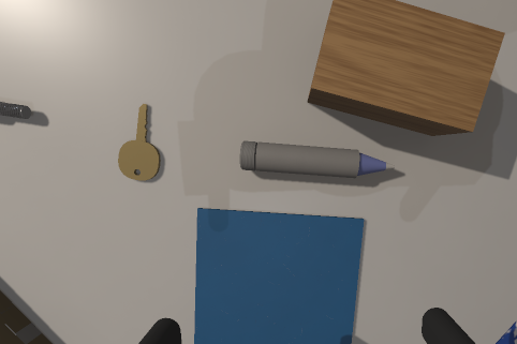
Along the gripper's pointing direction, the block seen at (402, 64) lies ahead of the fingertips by 0.042 meters.
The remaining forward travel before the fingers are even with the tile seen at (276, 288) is 0.087 meters.
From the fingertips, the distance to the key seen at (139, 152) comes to 0.148 meters.
